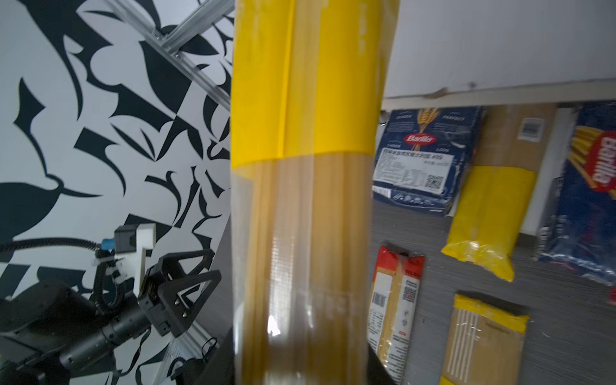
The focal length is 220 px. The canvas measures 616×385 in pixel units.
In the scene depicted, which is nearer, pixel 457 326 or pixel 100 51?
pixel 457 326

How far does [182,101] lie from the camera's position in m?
0.730

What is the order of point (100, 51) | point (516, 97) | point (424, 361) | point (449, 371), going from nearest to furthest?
point (516, 97), point (449, 371), point (424, 361), point (100, 51)

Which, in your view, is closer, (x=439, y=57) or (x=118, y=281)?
(x=439, y=57)

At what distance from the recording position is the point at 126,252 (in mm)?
299

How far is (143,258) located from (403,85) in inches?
14.87

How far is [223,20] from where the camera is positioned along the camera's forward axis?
531mm

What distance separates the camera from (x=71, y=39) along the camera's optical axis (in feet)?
1.709

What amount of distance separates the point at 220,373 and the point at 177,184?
79.2cm

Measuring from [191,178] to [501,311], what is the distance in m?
0.859

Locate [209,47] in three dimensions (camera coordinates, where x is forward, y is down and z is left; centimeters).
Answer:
(62.6, -40.1, 24.6)

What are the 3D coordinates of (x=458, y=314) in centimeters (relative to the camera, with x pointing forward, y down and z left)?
(36.7, 19.0, -28.0)

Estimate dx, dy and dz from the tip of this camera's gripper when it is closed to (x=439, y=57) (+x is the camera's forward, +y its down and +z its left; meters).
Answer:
(0.088, -0.159, -0.123)

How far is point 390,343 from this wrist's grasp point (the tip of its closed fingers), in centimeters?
40.1

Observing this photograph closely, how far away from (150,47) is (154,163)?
32.4 cm

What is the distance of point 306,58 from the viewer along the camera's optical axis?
0.060 meters

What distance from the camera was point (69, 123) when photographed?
533 mm

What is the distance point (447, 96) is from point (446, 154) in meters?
0.223

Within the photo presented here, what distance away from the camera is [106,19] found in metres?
0.565

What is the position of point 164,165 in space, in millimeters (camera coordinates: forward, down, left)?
(711, -89, 428)

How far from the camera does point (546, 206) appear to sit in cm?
30.2

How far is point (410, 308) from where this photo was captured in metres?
0.403

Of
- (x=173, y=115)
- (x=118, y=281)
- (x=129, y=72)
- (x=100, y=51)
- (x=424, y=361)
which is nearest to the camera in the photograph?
(x=118, y=281)

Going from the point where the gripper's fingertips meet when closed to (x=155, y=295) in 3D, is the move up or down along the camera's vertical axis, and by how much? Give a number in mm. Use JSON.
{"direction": "down", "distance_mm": 82}

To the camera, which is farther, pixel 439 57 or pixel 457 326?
pixel 457 326

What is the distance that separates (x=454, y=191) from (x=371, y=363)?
0.353m

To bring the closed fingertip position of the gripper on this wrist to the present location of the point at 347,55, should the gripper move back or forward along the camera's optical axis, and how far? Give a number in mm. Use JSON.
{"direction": "back", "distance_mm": 37}
